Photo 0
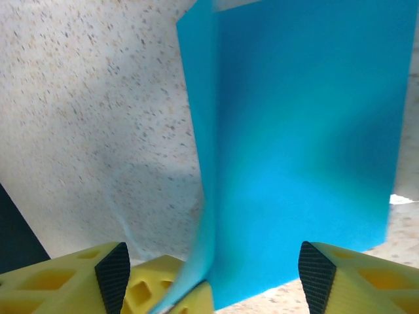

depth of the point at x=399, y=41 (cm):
8
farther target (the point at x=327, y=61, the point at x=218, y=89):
point at x=218, y=89
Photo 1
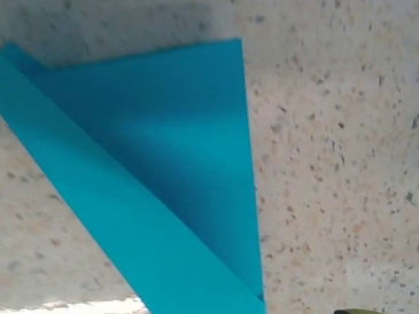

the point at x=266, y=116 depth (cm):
17
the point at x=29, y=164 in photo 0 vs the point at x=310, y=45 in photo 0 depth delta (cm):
27
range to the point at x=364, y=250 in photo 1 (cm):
20
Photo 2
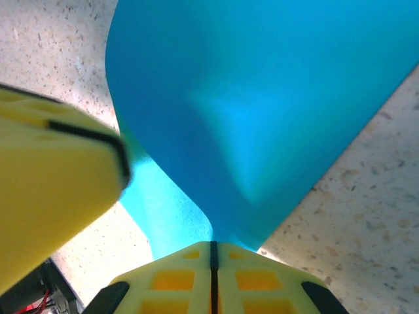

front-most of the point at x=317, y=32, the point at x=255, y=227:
point at x=317, y=32
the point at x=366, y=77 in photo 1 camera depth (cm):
18
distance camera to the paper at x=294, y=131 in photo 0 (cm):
11
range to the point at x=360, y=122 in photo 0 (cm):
10
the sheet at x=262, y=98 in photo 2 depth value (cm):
8
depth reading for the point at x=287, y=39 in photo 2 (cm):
7
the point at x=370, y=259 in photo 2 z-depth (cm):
7
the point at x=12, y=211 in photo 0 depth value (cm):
55
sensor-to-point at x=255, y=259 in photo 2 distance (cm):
7
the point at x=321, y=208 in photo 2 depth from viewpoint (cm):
8
